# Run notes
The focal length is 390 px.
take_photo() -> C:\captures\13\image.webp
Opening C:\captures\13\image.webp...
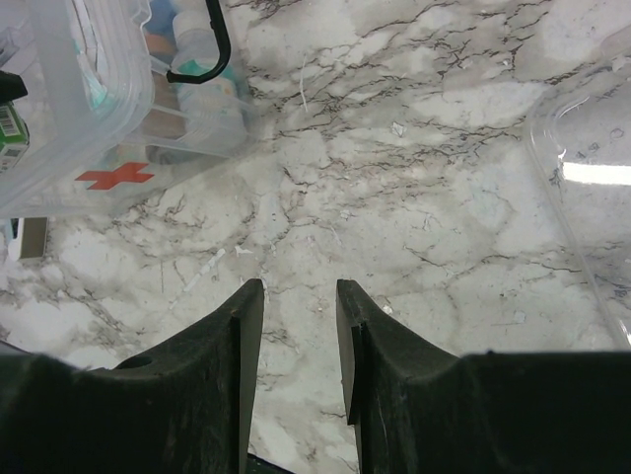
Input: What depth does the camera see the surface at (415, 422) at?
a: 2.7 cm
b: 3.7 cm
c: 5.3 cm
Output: c
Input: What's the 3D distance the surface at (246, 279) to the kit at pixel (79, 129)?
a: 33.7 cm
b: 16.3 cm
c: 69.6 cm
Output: b
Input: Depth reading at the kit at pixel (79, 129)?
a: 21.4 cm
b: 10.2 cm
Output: a
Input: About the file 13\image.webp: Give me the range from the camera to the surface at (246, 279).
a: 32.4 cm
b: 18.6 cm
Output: a
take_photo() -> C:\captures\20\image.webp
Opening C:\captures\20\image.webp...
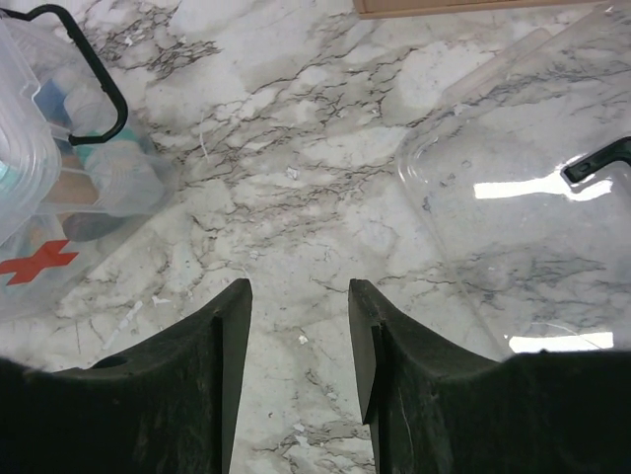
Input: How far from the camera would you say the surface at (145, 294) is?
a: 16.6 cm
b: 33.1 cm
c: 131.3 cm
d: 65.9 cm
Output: b
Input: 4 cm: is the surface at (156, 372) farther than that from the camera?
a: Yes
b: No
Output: a
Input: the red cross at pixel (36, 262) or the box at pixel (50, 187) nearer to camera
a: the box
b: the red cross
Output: a
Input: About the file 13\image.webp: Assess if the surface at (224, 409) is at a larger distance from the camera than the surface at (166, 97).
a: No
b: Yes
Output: a
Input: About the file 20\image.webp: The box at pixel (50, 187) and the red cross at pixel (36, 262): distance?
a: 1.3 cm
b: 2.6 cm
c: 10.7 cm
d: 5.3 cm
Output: c
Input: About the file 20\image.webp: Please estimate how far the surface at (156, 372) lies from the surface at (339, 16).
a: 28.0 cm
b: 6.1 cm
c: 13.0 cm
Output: a
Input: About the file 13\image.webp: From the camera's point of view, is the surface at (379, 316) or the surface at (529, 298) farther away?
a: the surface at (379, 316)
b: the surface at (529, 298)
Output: b
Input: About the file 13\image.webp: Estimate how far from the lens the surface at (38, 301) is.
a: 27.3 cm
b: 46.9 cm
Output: b
